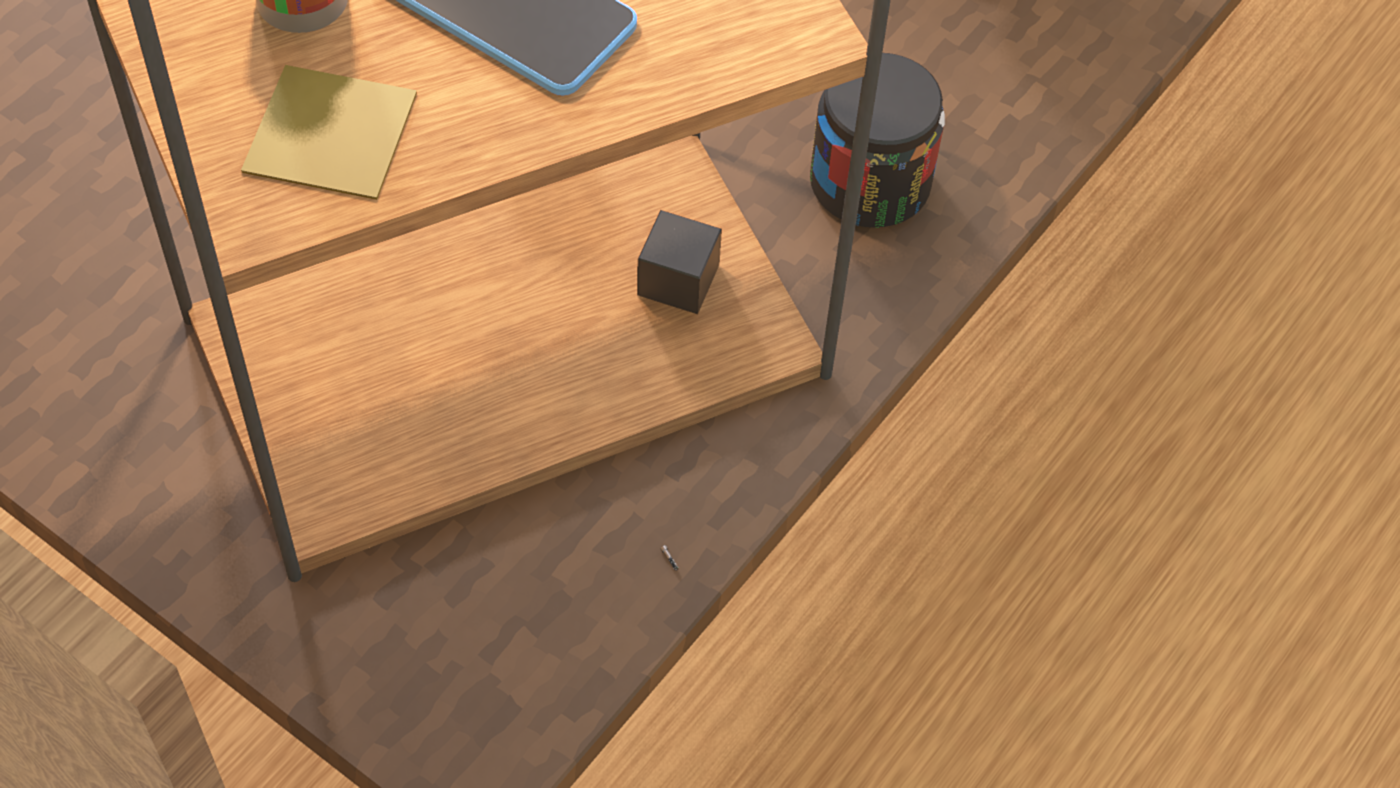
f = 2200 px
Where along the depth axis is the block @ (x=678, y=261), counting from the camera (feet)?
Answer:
~4.9 ft.
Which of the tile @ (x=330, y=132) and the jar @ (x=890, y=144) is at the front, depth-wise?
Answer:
The tile.
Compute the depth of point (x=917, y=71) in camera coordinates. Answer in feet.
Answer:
~5.0 ft.
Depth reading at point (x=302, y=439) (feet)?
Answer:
~4.8 ft.
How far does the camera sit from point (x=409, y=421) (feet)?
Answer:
~4.8 ft.
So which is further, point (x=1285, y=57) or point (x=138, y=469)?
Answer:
Point (x=1285, y=57).
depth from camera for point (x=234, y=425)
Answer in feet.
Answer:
~4.8 ft.
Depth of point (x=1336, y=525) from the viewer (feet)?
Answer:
~7.8 ft.
